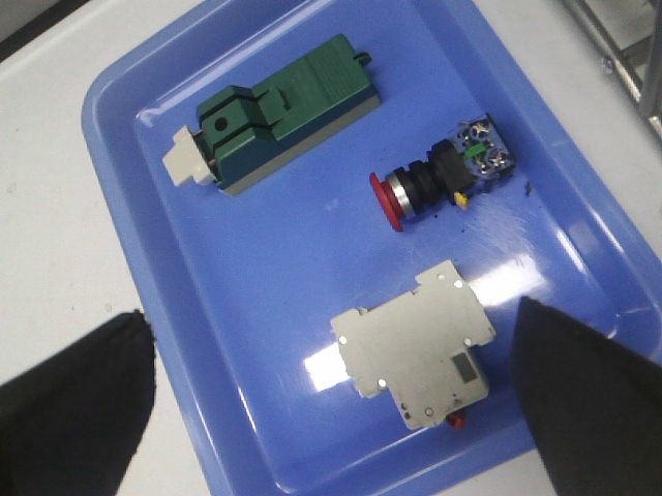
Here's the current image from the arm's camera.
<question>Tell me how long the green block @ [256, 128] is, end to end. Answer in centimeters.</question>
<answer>approx. 12.0 centimeters</answer>
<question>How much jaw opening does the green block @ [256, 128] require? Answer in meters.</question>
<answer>approx. 0.051 meters</answer>
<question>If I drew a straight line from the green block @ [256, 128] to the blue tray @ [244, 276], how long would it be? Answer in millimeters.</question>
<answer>approx. 98 millimeters</answer>
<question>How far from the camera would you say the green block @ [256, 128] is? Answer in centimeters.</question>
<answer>approx. 30.6 centimeters</answer>
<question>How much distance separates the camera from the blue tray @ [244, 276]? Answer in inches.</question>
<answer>approx. 13.3 inches</answer>
